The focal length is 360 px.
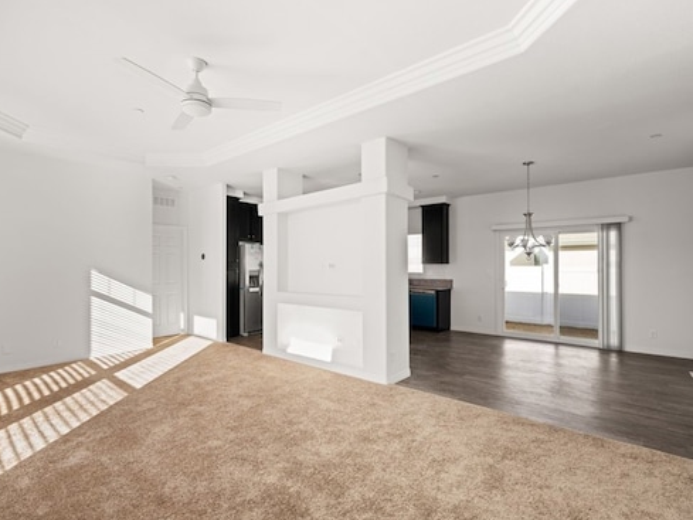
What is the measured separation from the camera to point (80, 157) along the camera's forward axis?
464cm

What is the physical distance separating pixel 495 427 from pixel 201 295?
17.0 ft

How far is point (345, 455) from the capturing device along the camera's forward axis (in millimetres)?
2514

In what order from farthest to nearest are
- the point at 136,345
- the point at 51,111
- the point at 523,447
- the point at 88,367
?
the point at 136,345
the point at 88,367
the point at 51,111
the point at 523,447

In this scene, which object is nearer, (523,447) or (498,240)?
(523,447)

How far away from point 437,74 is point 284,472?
3.11 m

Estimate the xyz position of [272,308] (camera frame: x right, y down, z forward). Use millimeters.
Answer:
(-1111, 715, 5237)

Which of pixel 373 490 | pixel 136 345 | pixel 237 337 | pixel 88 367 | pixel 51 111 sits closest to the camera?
pixel 373 490

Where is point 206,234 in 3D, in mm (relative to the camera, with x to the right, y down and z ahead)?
(-2600, -465, 6430)

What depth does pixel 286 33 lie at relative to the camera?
2514mm

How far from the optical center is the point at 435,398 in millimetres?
3645

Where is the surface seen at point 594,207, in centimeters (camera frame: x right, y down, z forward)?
(403, -86, 628)

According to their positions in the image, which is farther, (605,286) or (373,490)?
(605,286)

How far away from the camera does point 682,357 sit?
18.2 feet

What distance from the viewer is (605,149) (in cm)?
476

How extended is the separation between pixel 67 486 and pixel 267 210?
3.86 meters

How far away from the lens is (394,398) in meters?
3.61

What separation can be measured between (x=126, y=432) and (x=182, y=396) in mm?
829

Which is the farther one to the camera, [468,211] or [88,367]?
[468,211]

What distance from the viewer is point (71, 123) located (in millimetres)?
3929

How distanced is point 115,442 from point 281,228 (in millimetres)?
3342

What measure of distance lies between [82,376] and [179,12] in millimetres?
4099

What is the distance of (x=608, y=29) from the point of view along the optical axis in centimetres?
235
